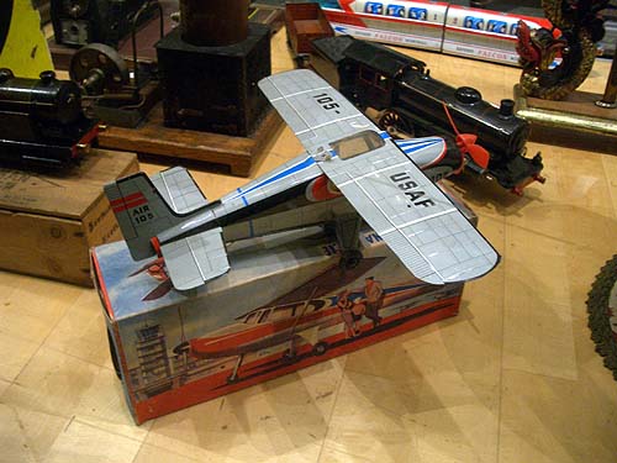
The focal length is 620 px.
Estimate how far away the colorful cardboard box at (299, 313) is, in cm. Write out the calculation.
Opposite edges: (126, 400), (463, 285)
Actual size ≈ 34.8 cm
Size in pixels = √((463 − 126)² + (400 − 285)²) = 356 px
Depth = focal length × actual size ÷ size in pixels = 620 × 34.8 ÷ 356 = 60.6 cm
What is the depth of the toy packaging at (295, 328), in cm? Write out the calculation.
Opposite edges: (125, 398), (463, 286)
Actual size ≈ 34.8 cm
Size in pixels = √((463 − 125)² + (398 − 286)²) = 356 px
Depth = focal length × actual size ÷ size in pixels = 620 × 34.8 ÷ 356 = 60.6 cm
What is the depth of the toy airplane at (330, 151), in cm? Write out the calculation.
Opposite edges: (121, 235), (479, 230)
Actual size ≈ 30.8 cm
Size in pixels = √((479 − 121)² + (235 − 230)²) = 358 px
Depth = focal length × actual size ÷ size in pixels = 620 × 30.8 ÷ 358 = 53.3 cm
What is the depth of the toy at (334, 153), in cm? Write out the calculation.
Opposite edges: (131, 257), (496, 250)
Actual size ≈ 31.4 cm
Size in pixels = √((496 − 131)² + (257 − 250)²) = 365 px
Depth = focal length × actual size ÷ size in pixels = 620 × 31.4 ÷ 365 = 53.3 cm
